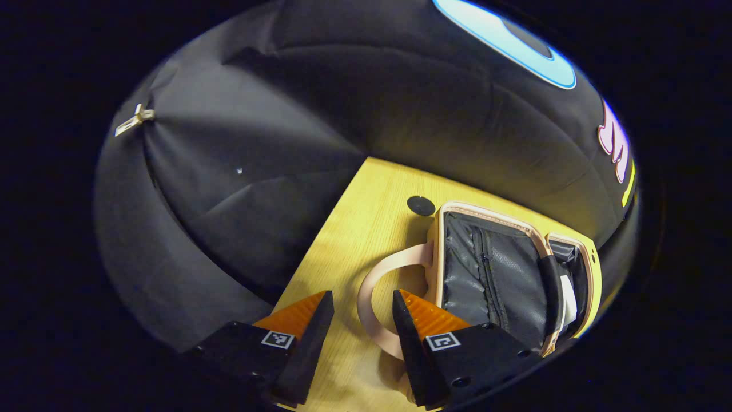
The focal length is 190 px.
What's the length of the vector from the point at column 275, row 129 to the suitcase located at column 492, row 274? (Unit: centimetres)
43.4 centimetres.
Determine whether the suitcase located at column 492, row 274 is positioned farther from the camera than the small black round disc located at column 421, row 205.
No.
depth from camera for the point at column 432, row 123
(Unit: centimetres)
25.9 centimetres.
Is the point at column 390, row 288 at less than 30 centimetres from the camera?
Yes.
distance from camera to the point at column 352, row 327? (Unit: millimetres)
175 millimetres.
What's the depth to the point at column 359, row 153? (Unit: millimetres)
376 millimetres.
